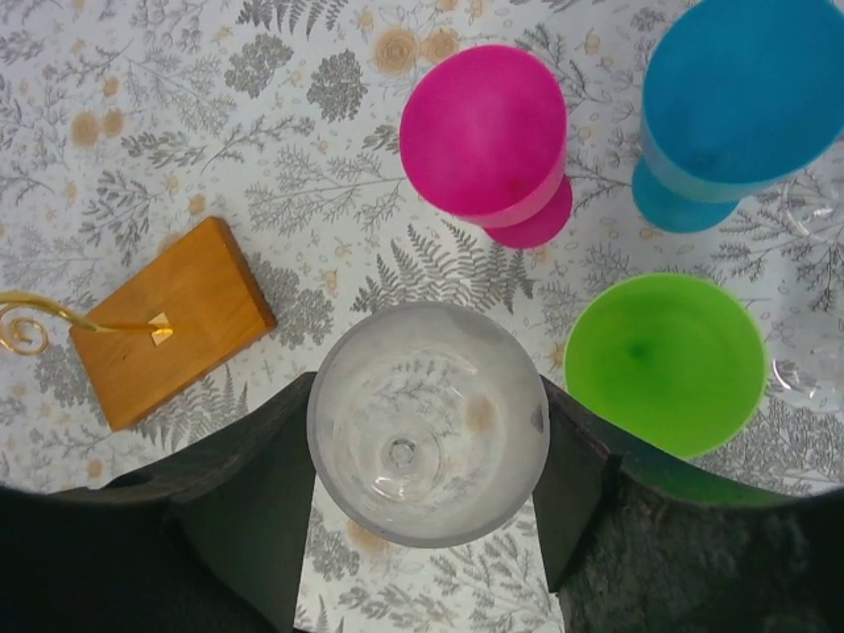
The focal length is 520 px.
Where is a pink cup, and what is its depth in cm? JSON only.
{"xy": [484, 131], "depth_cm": 31.6}
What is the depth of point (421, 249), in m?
0.43
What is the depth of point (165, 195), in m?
0.52
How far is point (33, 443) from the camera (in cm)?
57.9
